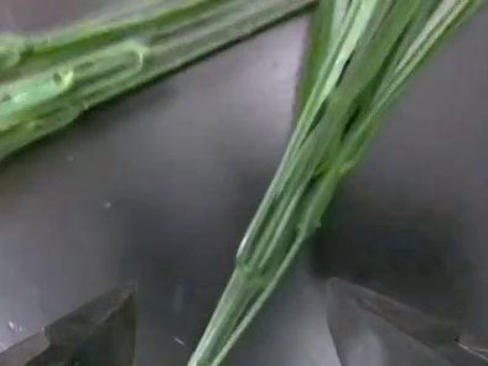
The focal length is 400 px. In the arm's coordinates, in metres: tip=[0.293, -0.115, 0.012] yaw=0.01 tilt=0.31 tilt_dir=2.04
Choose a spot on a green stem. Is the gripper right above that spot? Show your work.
Green stem: at (228, 309)
Where the gripper would land: (240, 283)
Error right in the image ≈ -0.003 m
Error up in the image ≈ -0.008 m
Image right, in the arm's axes = (cos(yaw), sin(yaw)) = (cos(0.01), sin(0.01)) = (1.000, 0.010)
Image up, in the arm's axes = (-sin(yaw), cos(yaw)) = (-0.010, 1.000)
Move = error right × image right + error up × image up = -0.003 × (1.000, 0.010) + (-0.008) × (-0.010, 1.000) = (-0.003, -0.008) m
Target = tip + move = (0.293, -0.115) + (-0.003, -0.008) = (0.290, -0.123) m
Distance to move = √((-0.003)² + (-0.008)²) = 0.009 m
Lined up (within 0.02 m)? 0.009 < 0.02, so yes
